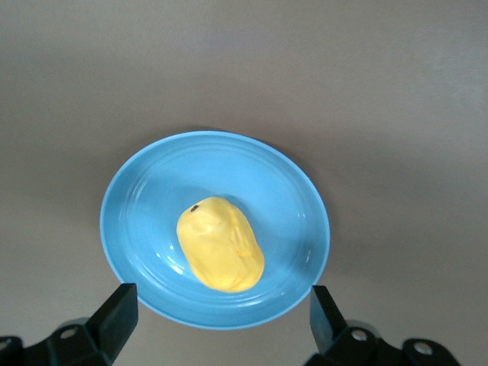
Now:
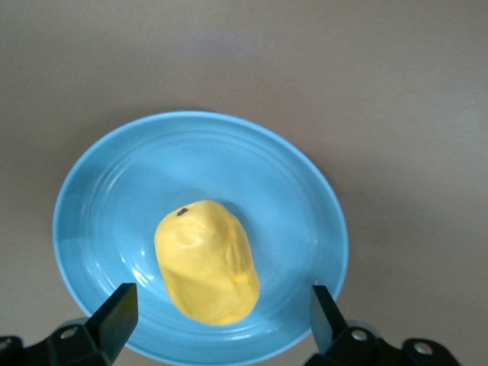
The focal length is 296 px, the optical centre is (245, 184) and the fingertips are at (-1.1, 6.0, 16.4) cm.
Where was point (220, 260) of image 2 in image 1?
[227, 241]
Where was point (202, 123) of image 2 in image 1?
[201, 138]
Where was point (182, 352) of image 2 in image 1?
[211, 318]
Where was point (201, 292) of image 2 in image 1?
[216, 267]
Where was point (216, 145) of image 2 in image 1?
[215, 153]
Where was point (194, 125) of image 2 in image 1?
[195, 140]
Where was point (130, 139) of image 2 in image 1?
[148, 158]
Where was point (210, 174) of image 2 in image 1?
[213, 176]
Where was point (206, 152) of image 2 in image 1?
[207, 159]
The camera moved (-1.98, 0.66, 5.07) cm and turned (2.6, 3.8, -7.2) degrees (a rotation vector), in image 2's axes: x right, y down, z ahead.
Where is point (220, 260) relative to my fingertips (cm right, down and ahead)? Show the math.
In image 1: (227, 241)
Lens distortion: small
Without the rotation = (227, 241) rotated by (-2.6, -3.8, 7.2) degrees = (199, 251)
Parallax in x = 199 - 220 = -21 px
Pixels from centre = 199 - 245 = -46 px
Depth = (focal length * move right - pixels from centre * move ahead) / parallax = (296 * (-1.98) - (-46) * 5.07) / (-21) = (-586.08 - (-233.22)) / (-21) = -352.86 / (-21) = 16.8 cm
Right of the camera = (x - centre x) * depth / focal length = (220 - 245) * 16.8 / 296 = -1.4 cm
Down from the camera = (y - centre y) * depth / focal length = (260 - 184) * 16.8 / 296 = 4.3 cm
Offset = (right, down, depth) - fingertips = (-1.4, 4.3, 16.8) - (-1.1, 6.0, 16.4) = (-0.3, -1.7, 0.4) cm
Between the fingers? maybe
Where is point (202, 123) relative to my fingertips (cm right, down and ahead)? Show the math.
In image 1: (201, 138)
Lens distortion: small
Without the rotation = (201, 138) rotated by (-2.6, -3.8, 7.2) degrees = (186, 145)
Parallax in y = 145 - 123 = 22 px
Pixels from centre = 145 - 184 = -39 px
Depth = (focal length * move down - pixels from centre * move ahead) / parallax = (296 * 0.66 - (-39) * 5.07) / 22 = (195.36 - (-197.73)) / 22 = 393.09 / 22 = 17.9 cm
Right of the camera = (x - centre x) * depth / focal length = (202 - 245) * 17.9 / 296 = -2.6 cm
Down from the camera = (y - centre y) * depth / focal length = (123 - 184) * 17.9 / 296 = -3.7 cm
Offset = (right, down, depth) - fingertips = (-2.6, -3.7, 17.9) - (-1.1, 6.0, 16.4) = (-1.5, -9.7, 1.5) cm
Between the fingers? no
